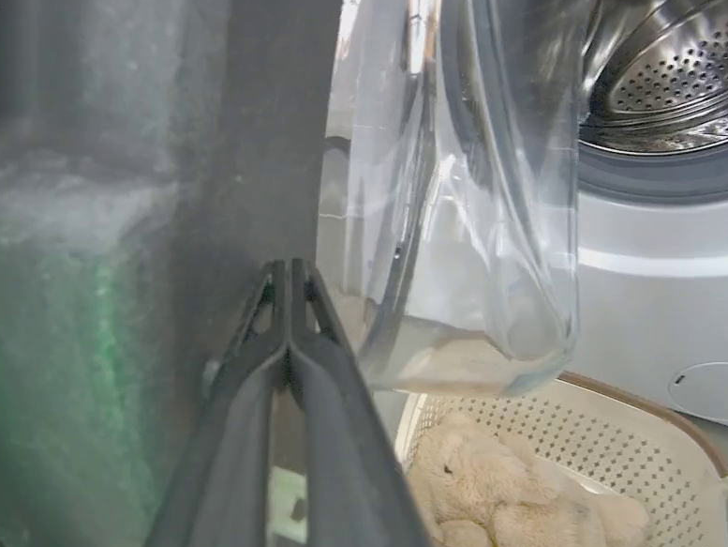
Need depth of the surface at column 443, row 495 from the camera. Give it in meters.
~0.501 m

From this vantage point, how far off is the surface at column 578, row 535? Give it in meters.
~0.466 m

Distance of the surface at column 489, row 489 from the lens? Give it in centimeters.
~48.4 cm

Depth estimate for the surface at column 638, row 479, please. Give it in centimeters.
~56.2 cm

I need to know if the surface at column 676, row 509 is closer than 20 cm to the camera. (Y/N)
N

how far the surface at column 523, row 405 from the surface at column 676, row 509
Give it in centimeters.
~17.4 cm

